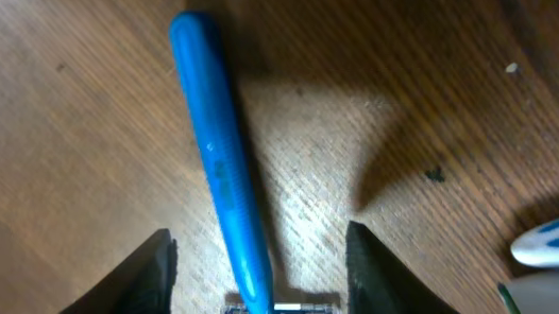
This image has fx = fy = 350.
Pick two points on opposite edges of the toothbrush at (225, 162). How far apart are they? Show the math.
Physical size ≈ 1.1 cm
Edge pixels: (204, 167), (244, 158)
Apparent size = sqrt((244 - 204)^2 + (167 - 158)^2) = 41 px
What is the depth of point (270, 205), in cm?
11.0
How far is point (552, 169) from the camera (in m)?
0.086
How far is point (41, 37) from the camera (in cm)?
10.6
